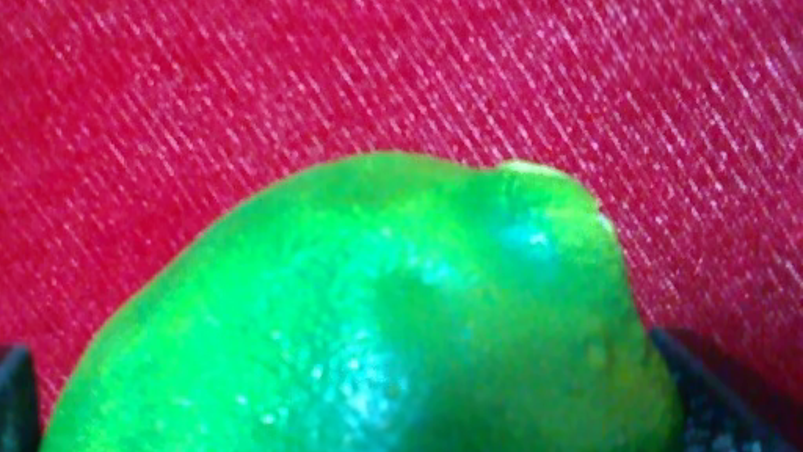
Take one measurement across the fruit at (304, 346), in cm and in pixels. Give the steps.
True span ≈ 5.6 cm
Edges: (90, 346), (653, 346)
Span in the image = 653 - 90 = 563 px
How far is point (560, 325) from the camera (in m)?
0.085
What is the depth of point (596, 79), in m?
0.133
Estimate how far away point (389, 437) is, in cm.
7.7
